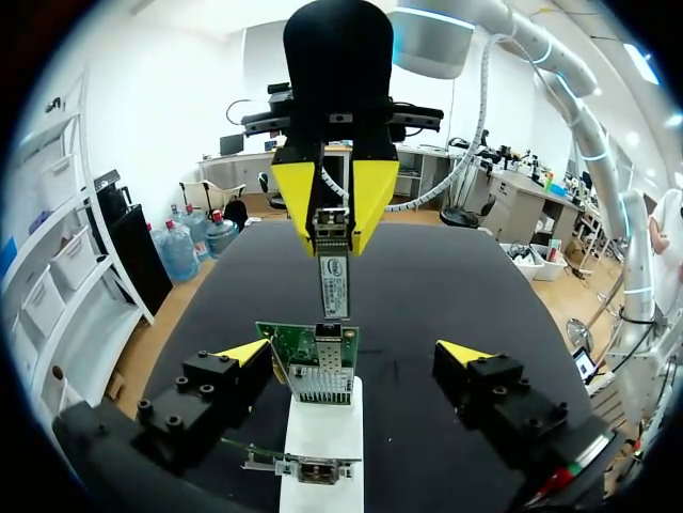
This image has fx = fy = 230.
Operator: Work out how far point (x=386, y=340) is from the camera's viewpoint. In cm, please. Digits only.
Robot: 29.5
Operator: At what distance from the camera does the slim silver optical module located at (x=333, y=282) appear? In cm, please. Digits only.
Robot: 10.1
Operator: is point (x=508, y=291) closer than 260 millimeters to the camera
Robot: Nope.
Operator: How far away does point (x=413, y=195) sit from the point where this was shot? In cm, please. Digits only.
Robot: 269.6
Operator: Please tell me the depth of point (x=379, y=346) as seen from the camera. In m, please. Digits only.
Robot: 0.286
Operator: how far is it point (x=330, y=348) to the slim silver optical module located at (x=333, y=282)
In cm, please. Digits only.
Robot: 5.4
